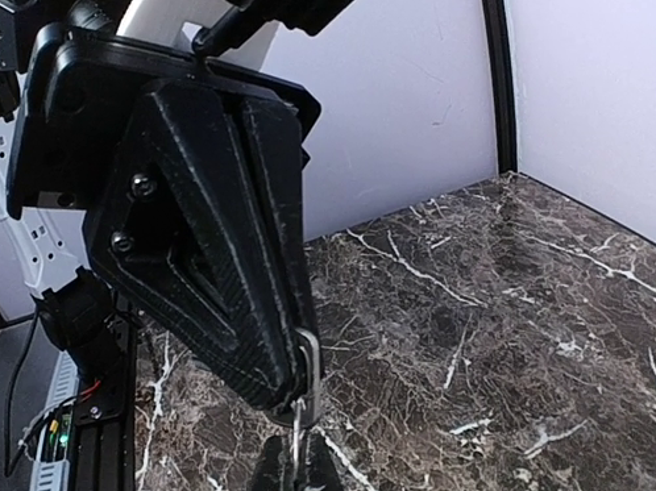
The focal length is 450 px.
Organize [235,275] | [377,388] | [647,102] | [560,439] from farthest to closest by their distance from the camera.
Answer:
[647,102] > [377,388] > [560,439] > [235,275]

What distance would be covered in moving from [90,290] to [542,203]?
2.201 feet

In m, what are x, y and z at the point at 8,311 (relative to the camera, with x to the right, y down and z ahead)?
(-0.560, 0.124, 0.652)

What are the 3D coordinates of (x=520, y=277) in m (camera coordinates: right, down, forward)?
(0.248, 0.042, 0.545)

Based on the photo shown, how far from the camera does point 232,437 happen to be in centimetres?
41.4

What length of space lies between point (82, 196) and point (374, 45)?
25.89 inches

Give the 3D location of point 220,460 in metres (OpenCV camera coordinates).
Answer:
(-0.099, 0.207, 0.392)

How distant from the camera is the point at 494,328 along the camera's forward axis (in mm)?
480

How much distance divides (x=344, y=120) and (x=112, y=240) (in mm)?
641

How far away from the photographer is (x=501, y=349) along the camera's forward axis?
451mm

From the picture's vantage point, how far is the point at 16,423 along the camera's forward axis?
1.468ft

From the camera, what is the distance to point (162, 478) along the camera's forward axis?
1.234 feet

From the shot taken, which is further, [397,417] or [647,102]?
[647,102]

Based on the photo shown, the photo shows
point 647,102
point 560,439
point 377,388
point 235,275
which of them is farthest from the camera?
point 647,102

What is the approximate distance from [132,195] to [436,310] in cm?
46.2

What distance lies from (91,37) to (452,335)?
0.46 metres

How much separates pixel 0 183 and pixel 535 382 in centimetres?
56.9

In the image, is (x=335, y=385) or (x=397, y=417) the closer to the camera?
(x=397, y=417)

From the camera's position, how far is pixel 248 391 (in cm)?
9.8

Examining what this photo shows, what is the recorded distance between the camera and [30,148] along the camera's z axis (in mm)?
102

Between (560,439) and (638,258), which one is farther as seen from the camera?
(638,258)

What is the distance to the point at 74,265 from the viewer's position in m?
0.44

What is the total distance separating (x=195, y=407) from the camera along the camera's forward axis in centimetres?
45.6
